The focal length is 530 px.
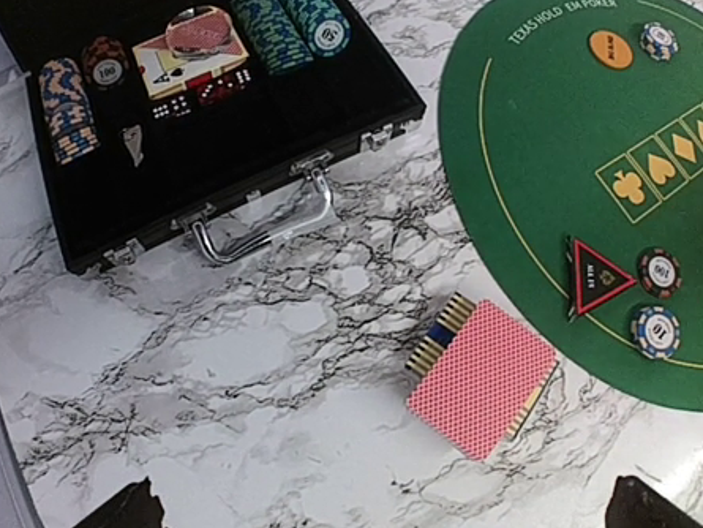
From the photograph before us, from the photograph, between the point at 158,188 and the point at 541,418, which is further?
the point at 158,188

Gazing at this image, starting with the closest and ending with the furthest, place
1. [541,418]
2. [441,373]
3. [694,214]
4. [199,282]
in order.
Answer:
[441,373] → [541,418] → [199,282] → [694,214]

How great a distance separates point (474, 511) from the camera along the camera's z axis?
332 mm

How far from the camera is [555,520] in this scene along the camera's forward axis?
1.078 feet

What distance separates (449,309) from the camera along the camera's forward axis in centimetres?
36.1

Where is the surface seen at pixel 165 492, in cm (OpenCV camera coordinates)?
(-13.0, 15.8, 33.2)

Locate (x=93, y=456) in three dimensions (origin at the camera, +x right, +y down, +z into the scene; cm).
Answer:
(-18.5, 13.8, 33.7)

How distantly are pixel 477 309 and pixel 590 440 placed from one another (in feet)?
0.44

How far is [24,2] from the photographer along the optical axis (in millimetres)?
342

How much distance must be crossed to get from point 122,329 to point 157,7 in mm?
280

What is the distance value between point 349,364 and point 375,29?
1.006ft

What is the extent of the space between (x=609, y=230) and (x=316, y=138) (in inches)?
9.70

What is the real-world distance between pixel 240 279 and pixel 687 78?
49.3 cm

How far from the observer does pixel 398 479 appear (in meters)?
0.34

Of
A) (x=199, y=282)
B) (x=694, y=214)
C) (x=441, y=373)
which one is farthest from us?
(x=694, y=214)

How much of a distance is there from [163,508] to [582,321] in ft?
1.09

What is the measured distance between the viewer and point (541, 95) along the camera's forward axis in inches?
17.53

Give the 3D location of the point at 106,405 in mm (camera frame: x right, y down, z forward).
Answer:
(-177, 103, 350)

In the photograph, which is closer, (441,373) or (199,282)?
(441,373)

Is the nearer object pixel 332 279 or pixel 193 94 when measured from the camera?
pixel 332 279

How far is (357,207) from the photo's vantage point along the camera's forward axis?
40.4 cm

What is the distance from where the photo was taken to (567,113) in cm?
44.0

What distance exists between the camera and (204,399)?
13.92 inches
